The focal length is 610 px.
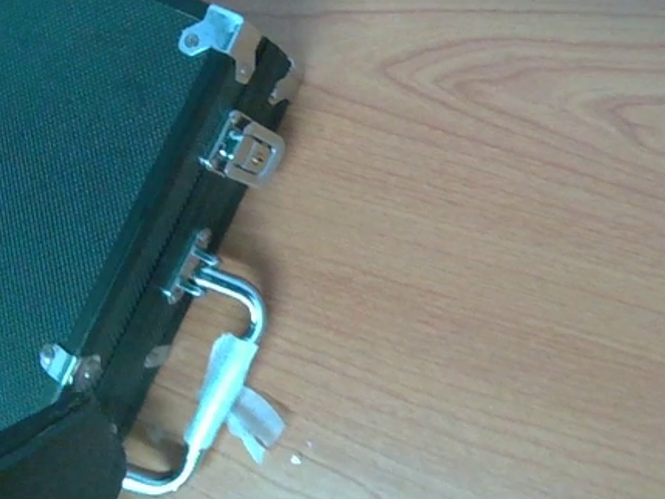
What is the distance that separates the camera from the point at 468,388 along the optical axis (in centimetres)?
25.0

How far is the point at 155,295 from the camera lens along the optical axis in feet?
0.864

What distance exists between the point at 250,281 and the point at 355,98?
97 mm

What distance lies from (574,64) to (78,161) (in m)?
0.206

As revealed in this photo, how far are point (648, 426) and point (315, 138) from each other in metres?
0.184

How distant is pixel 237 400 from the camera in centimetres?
28.2

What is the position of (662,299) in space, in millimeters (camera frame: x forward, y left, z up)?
(227, -128, -20)

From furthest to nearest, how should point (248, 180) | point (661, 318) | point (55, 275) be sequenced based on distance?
1. point (248, 180)
2. point (55, 275)
3. point (661, 318)

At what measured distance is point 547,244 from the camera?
24.4 cm

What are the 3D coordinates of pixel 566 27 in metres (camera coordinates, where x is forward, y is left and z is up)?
(0.247, -0.100, 0.095)

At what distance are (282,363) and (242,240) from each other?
0.059m

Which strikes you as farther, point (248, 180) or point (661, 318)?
point (248, 180)

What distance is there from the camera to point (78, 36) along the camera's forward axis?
25.3 centimetres

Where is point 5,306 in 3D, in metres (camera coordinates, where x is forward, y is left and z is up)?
(0.253, 0.127, -0.022)

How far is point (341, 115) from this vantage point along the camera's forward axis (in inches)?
10.99

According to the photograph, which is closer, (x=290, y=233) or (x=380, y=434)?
(x=380, y=434)

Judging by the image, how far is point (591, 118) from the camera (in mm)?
241

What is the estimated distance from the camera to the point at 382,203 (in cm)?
26.9

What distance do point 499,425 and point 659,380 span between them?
64 mm

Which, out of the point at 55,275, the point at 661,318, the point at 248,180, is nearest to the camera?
the point at 661,318

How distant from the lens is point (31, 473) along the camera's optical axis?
7.9cm

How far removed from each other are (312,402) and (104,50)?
16.9cm

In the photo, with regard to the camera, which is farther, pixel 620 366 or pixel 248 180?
pixel 248 180
